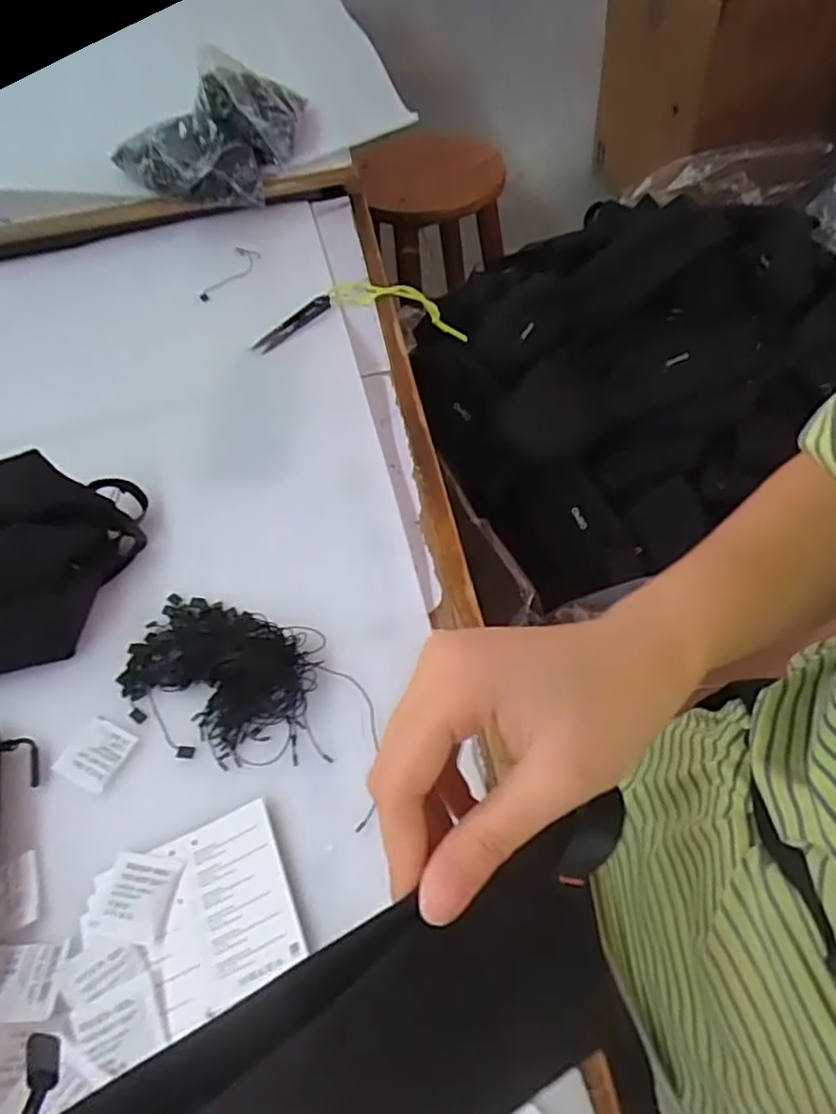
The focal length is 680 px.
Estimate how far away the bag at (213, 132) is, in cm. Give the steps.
Endpoints: (244, 64), (159, 197)
Physical size ≈ 16.7 cm
Apparent size = sqrt((244 - 159)^2 + (197 - 64)^2) = 158 px
Distance = focal length * physical size / apparent size = 680 * 16.7 / 158 = 71.9 cm
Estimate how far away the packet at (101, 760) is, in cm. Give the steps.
Endpoints: (118, 726), (74, 785)
Physical size ≈ 4.5 cm
Apparent size = sqrt((118 - 74)^2 + (785 - 726)^2) = 74 px
Distance = focal length * physical size / apparent size = 680 * 4.5 / 74 = 41.4 cm
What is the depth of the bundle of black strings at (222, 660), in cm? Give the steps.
Endpoints: (127, 656), (309, 729)
Physical size ≈ 12.4 cm
Apparent size = sqrt((309 - 127)^2 + (729 - 656)^2) = 196 px
Distance = focal length * physical size / apparent size = 680 * 12.4 / 196 = 43.0 cm
